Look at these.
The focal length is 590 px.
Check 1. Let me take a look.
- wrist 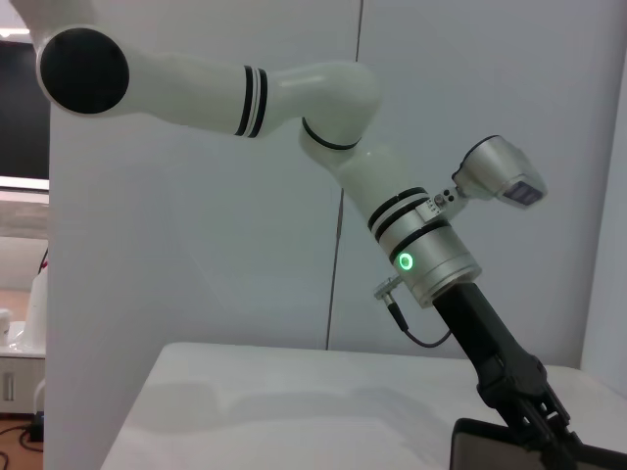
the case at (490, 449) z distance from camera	18.0 in.
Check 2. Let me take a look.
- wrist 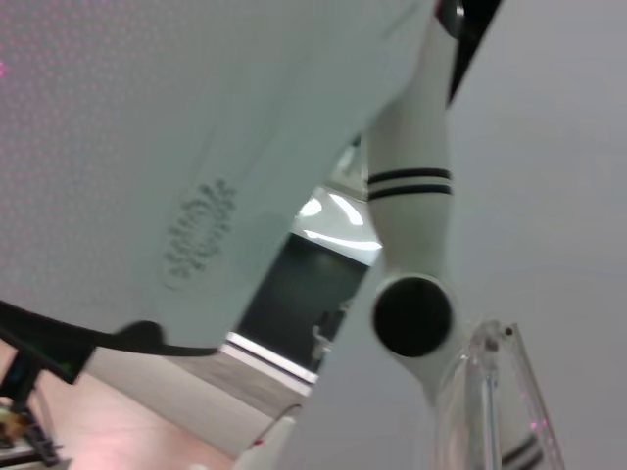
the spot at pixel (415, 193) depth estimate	17.1 in.
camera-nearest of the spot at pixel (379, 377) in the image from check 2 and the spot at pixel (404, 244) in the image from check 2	The spot at pixel (404, 244) in the image from check 2.
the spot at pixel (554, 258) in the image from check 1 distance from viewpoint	33.5 in.
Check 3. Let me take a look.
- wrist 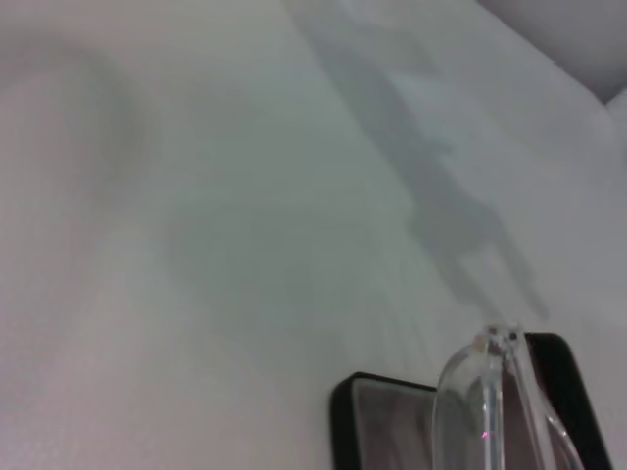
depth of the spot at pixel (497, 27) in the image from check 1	31.2 in.
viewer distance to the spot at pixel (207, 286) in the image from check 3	9.9 in.
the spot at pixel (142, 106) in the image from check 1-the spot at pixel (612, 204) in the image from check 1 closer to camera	The spot at pixel (142, 106) in the image from check 1.
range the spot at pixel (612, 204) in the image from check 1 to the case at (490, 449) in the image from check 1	19.7 in.
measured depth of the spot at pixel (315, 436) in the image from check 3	9.7 in.
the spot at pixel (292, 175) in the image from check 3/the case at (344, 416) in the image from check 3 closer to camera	The case at (344, 416) in the image from check 3.
